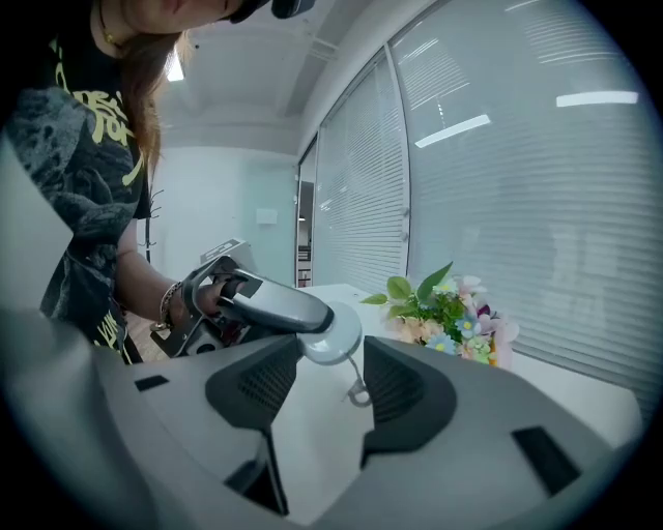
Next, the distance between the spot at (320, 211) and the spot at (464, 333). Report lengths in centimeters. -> 138.4 cm
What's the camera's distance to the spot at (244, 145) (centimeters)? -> 187.4 cm
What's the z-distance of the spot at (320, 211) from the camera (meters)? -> 1.387 m
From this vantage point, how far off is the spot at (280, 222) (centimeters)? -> 224.4 cm
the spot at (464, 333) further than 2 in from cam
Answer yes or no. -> yes
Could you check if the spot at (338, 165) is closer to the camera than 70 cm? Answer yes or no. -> no
